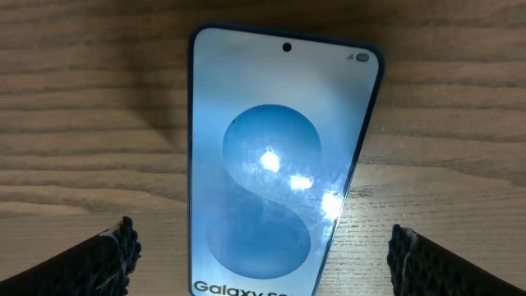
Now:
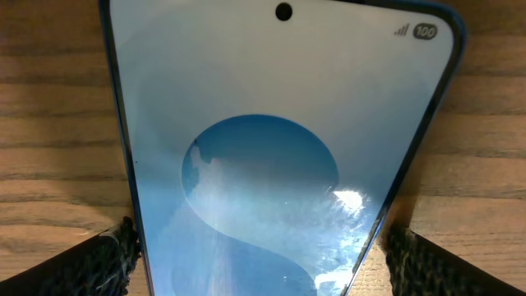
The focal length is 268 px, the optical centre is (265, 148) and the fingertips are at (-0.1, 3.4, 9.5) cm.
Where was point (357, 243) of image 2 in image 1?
[336, 196]
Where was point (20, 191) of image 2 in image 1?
[108, 162]
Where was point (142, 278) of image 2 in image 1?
[182, 233]
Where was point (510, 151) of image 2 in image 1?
[432, 132]
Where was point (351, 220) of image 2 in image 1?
[331, 178]
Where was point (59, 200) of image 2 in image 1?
[133, 168]
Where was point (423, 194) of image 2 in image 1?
[381, 163]
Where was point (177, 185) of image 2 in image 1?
[219, 153]
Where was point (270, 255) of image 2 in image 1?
[277, 206]
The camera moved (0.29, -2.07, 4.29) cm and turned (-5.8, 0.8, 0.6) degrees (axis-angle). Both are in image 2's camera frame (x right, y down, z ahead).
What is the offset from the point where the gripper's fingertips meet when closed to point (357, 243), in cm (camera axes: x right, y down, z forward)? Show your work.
Match in image 1: (336, 196)
Lens distortion: small
Corrected for the turn = (336, 196) rotated by (5.8, -0.8, -0.6) degrees = (331, 168)
Shift in y = 168 - 243 = -75 px
Pixels from centre = 168 - 148 = 20 px
Depth = (focal length * move down - pixels from centre * move ahead) / shift = (268 * (-2.07) - 20 * 4.29) / (-75) = (-554.76 - 85.8) / (-75) = -640.56 / (-75) = 8.5 cm
Right of the camera = (x - centre x) * depth / focal length = (357 - 265) * 8.5 / 268 = 2.9 cm
Down from the camera = (y - centre y) * depth / focal length = (243 - 148) * 8.5 / 268 = 3.0 cm
From the fingertips = (right, down, depth) - fingertips = (2.9, 3.0, 8.5) - (-0.1, 3.4, 9.5) = (3.0, -0.4, -1.0) cm
Between the fingers? maybe
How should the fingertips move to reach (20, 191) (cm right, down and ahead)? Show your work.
Match in image 1: (108, 162)
Lens distortion: small
Corrected for the turn = (108, 162) rotated by (5.8, -0.8, -0.6) degrees = (103, 137)
Shift in x = 103 - 20 = 83 px
Pixels from centre = 103 - 265 = -162 px
Depth = (focal length * move right - pixels from centre * move ahead) / shift = (268 * 0.29 - (-162) * 4.29) / 83 = (77.72 - (-694.98)) / 83 = 772.7 / 83 = 9.3 cm
Right of the camera = (x - centre x) * depth / focal length = (20 - 265) * 9.3 / 268 = -8.5 cm
Down from the camera = (y - centre y) * depth / focal length = (191 - 148) * 9.3 / 268 = 1.5 cm
From the fingertips = (right, down, depth) - fingertips = (-8.5, 1.5, 9.3) - (-0.1, 3.4, 9.5) = (-8.4, -1.9, -0.2) cm
Between the fingers? no
